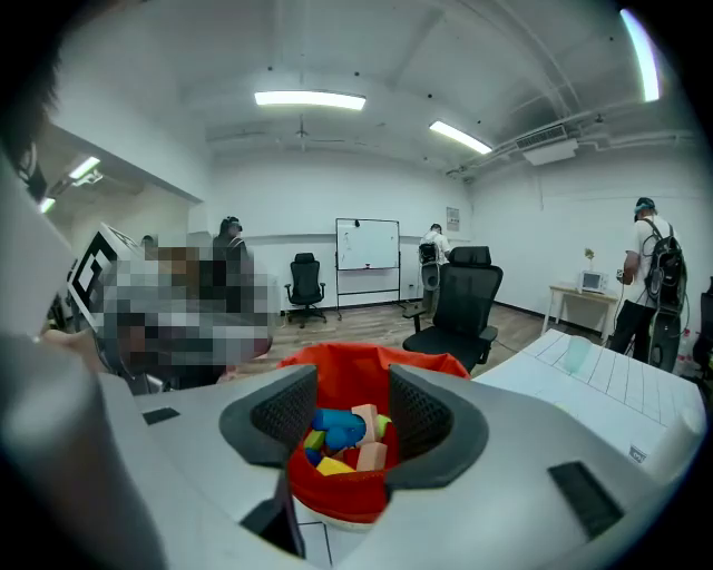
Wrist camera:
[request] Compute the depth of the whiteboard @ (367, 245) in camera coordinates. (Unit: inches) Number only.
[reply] 118.3
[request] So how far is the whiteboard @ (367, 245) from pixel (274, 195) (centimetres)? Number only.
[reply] 189.2
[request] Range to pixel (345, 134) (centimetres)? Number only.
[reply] 244.5
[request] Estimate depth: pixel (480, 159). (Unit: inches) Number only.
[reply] 97.1
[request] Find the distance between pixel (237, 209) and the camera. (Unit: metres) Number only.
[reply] 2.506
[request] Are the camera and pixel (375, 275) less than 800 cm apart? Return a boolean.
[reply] True
